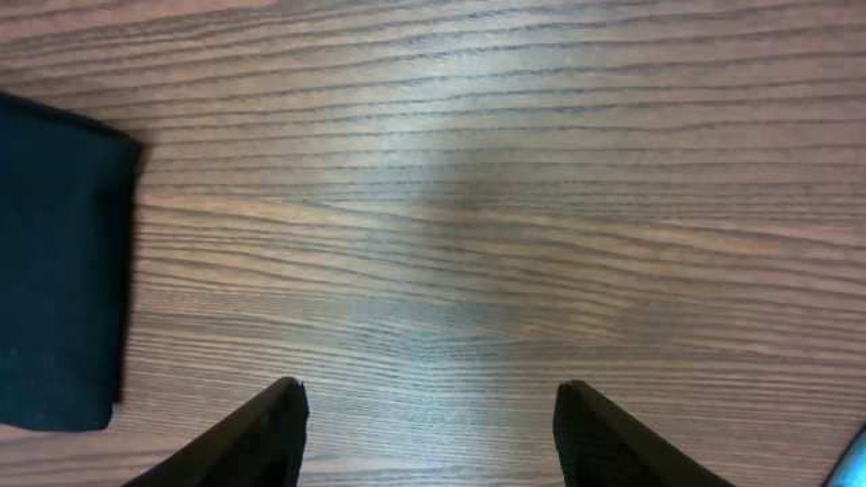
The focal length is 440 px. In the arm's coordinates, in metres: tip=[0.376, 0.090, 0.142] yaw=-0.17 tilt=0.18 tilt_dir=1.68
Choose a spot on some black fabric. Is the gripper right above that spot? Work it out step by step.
Black fabric: pixel (68, 160)
Spot straight below the gripper: (444, 237)
Gap right in the picture: about -0.205 m
Gap up in the picture: about 0.039 m
Picture right, in the arm's axes = (cos(yaw), sin(yaw)) = (cos(-0.17), sin(-0.17)) = (0.986, -0.169)
Picture up, in the arm's axes = (-sin(yaw), cos(yaw)) = (0.169, 0.986)
Move = gap right * picture right + gap up * picture up = -0.205 * (0.986, -0.169) + 0.039 * (0.169, 0.986) = (-0.196, 0.073) m
New position = tip + move = (0.376, 0.090) + (-0.196, 0.073) = (0.180, 0.163) m
Distance to move = sqrt((-0.196)^2 + 0.073^2) = 0.209 m
Lined up (within 0.02 m)? 0.209 >= 0.02, so no
